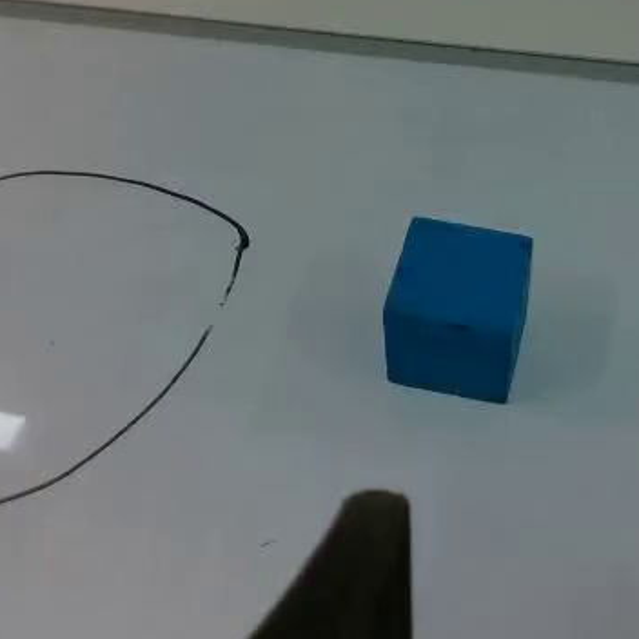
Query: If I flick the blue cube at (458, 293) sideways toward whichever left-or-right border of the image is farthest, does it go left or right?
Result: left
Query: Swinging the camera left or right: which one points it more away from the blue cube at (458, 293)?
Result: left
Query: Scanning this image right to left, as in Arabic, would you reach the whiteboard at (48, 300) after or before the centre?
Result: after
